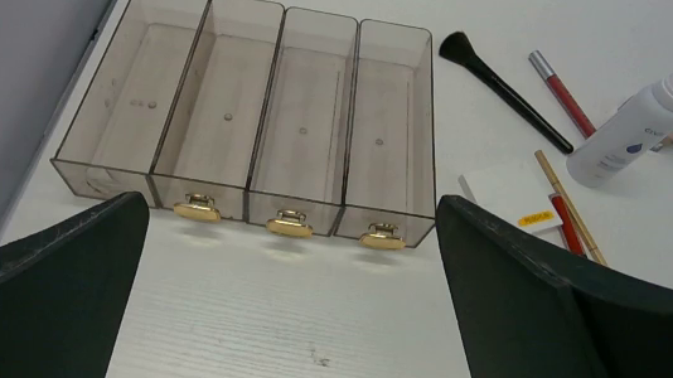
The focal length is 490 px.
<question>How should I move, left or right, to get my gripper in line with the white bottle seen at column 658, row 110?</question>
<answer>Right</answer>
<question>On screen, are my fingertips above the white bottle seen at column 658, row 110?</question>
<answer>No</answer>
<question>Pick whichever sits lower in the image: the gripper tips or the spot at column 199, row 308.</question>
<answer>The spot at column 199, row 308</answer>
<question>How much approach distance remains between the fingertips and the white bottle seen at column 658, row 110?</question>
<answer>20.3 cm</answer>
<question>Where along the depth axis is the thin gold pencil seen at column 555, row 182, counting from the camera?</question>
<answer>49.8 cm</answer>
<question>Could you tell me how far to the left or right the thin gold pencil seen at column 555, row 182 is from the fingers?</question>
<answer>Right by 25.4 cm</answer>
